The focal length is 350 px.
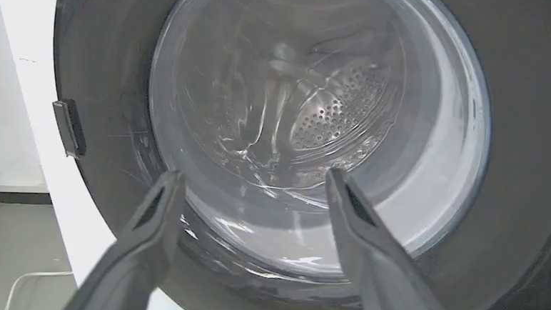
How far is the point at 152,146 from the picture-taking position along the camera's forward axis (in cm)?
39.3

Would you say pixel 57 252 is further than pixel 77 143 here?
Yes

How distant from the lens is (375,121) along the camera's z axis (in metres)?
0.42

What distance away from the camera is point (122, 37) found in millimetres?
337

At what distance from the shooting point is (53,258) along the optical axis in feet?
2.83

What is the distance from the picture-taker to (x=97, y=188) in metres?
0.38

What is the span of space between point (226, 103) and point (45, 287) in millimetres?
700

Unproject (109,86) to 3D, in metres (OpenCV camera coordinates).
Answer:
(-0.171, -0.070, 0.352)

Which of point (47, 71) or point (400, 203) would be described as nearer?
point (47, 71)

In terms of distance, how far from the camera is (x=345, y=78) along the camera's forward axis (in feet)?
1.35

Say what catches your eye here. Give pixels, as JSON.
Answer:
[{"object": "steel drum", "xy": [331, 111]}]

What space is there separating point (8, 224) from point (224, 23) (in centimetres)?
103.7

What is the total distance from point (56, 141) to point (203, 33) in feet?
0.69

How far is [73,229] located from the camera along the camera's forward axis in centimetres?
44.5

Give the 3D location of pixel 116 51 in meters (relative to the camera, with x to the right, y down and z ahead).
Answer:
(-0.159, -0.103, 0.341)

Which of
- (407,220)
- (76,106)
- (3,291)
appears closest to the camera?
(76,106)

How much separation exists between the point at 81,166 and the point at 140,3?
18.1 cm

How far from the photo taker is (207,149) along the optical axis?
0.43 meters
